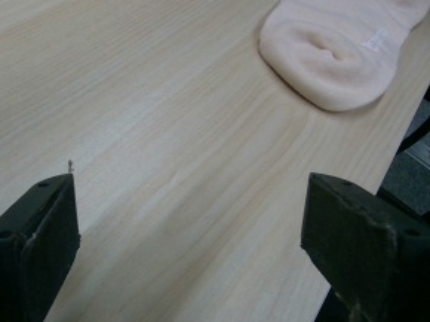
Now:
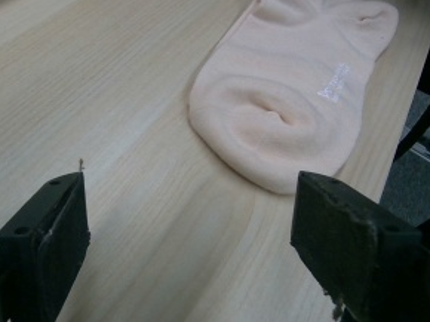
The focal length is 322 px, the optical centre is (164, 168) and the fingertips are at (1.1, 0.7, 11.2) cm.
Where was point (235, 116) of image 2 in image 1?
[297, 49]
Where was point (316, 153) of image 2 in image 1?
[360, 84]
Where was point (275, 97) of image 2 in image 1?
[329, 38]
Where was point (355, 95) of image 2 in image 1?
[392, 50]
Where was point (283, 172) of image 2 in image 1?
[334, 92]
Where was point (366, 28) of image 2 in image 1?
[404, 5]
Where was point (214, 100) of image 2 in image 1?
[282, 35]
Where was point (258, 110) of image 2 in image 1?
[315, 48]
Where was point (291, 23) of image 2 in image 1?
out of view
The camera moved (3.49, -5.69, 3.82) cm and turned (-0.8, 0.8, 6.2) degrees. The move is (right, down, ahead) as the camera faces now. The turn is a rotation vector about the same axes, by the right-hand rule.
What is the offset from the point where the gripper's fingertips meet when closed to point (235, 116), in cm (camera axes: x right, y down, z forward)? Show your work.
Same point in image 1: (297, 49)
Lens distortion: small
Without the rotation = (297, 49) rotated by (0.8, -0.8, -6.2) degrees = (279, 31)
Shift in y = 31 - 116 = -85 px
Pixels from centre = 31 - 168 = -137 px
Depth = (focal length * move down - pixels from centre * move ahead) / shift = (322 * (-5.69) - (-137) * 3.82) / (-85) = (-1832.18 - (-523.34)) / (-85) = -1308.84 / (-85) = 15.4 cm
Right of the camera = (x - centre x) * depth / focal length = (235 - 164) * 15.4 / 322 = 3.4 cm
Down from the camera = (y - centre y) * depth / focal length = (116 - 168) * 15.4 / 322 = -2.5 cm
From the fingertips = (right, down, depth) - fingertips = (3.4, -2.5, 15.4) - (1.1, 0.7, 11.2) = (2.3, -3.2, 4.2) cm
Between the fingers? no
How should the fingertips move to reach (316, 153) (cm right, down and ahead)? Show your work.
Same point in image 1: (360, 84)
Lens distortion: small
Without the rotation = (360, 84) rotated by (0.8, -0.8, -6.2) degrees = (344, 60)
Shift in y = 60 - 153 = -93 px
Pixels from centre = 60 - 168 = -108 px
Depth = (focal length * move down - pixels from centre * move ahead) / shift = (322 * (-5.69) - (-108) * 3.82) / (-93) = (-1832.18 - (-412.56)) / (-93) = -1419.62 / (-93) = 15.3 cm
Right of the camera = (x - centre x) * depth / focal length = (316 - 164) * 15.3 / 322 = 7.2 cm
Down from the camera = (y - centre y) * depth / focal length = (153 - 168) * 15.3 / 322 = -0.7 cm
From the fingertips = (right, down, depth) - fingertips = (7.2, -0.7, 15.3) - (1.1, 0.7, 11.2) = (6.1, -1.4, 4.1) cm
Between the fingers? no
